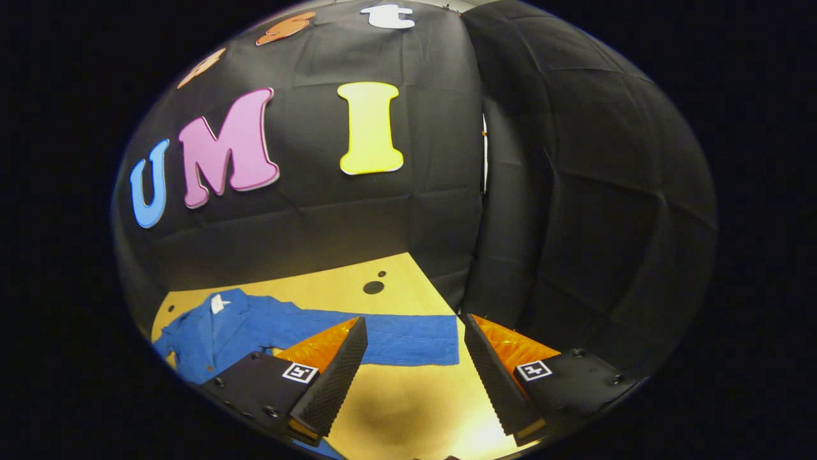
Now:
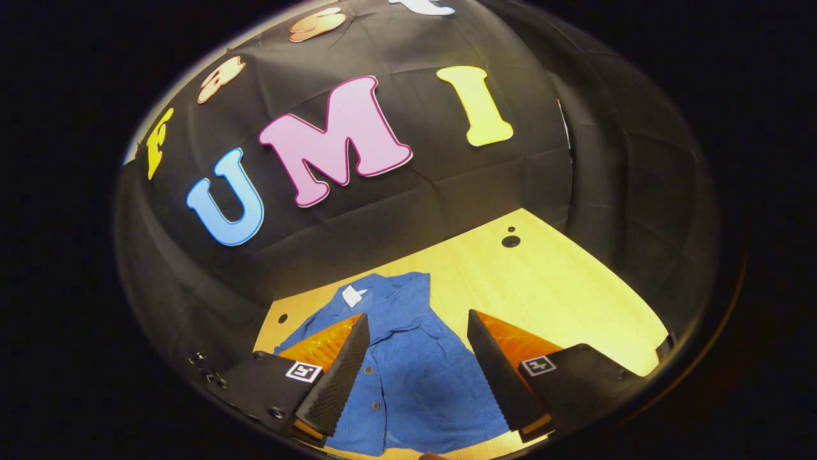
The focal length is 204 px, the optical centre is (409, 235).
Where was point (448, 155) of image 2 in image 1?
[318, 180]
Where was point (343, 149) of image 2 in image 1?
[224, 159]
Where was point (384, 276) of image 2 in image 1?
[245, 294]
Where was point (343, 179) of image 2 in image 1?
[219, 188]
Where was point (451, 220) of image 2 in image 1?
[315, 251]
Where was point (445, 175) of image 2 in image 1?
[310, 201]
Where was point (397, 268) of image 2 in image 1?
[259, 288]
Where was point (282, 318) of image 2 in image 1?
[170, 308]
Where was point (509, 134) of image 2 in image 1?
[396, 165]
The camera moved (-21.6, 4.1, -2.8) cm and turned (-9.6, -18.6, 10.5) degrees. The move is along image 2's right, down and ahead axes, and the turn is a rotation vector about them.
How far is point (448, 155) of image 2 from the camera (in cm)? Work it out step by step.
Match in image 1: (318, 180)
Lens distortion: too large to triangulate
Depth by eye ≈ 51.4 cm
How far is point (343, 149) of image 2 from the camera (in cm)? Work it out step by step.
Match in image 1: (224, 159)
Lens distortion: too large to triangulate
Depth by eye ≈ 45.8 cm
